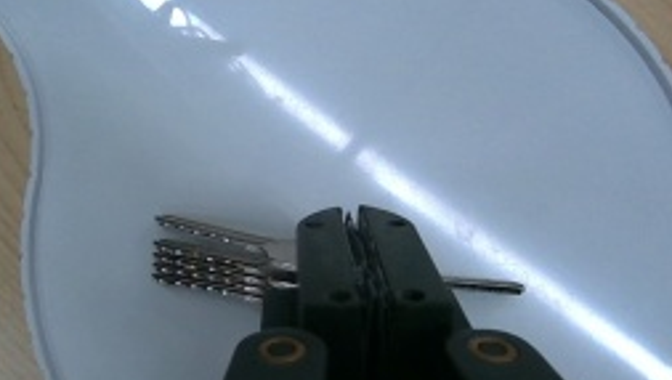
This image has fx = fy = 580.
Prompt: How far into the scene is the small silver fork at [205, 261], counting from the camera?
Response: It's about 13.9 centimeters away.

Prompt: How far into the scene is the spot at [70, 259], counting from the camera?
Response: It's about 13.9 centimeters away.

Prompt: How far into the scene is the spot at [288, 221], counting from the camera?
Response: It's about 14.3 centimeters away.

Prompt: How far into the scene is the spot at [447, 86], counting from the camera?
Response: It's about 14.7 centimeters away.

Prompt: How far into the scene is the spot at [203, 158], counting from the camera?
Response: It's about 14.3 centimeters away.

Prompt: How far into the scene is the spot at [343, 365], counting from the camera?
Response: It's about 8.0 centimeters away.

